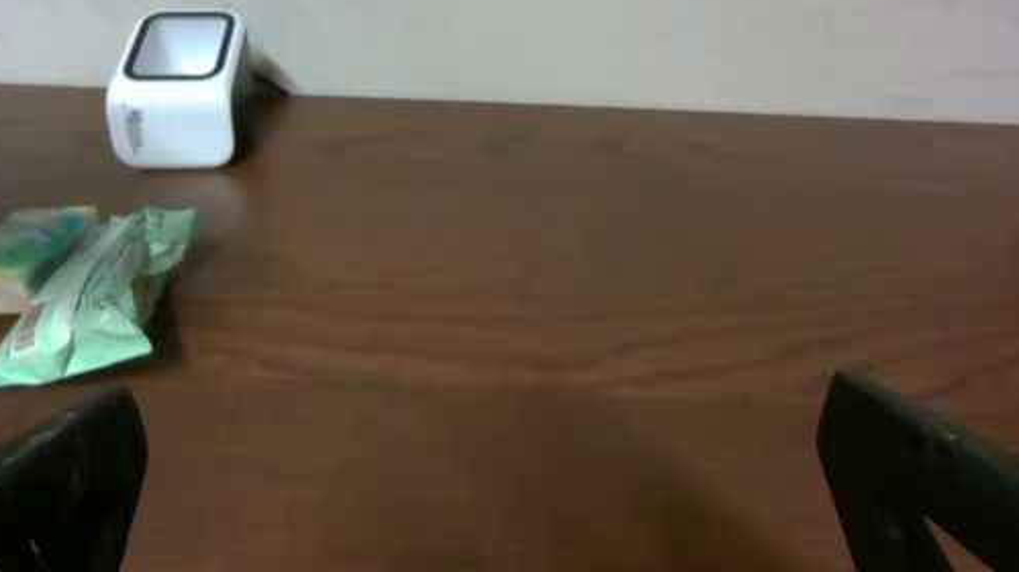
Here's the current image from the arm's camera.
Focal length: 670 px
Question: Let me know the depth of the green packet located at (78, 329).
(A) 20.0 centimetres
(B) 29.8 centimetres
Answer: (B)

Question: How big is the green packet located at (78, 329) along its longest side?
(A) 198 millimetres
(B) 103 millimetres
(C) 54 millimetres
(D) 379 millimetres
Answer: (B)

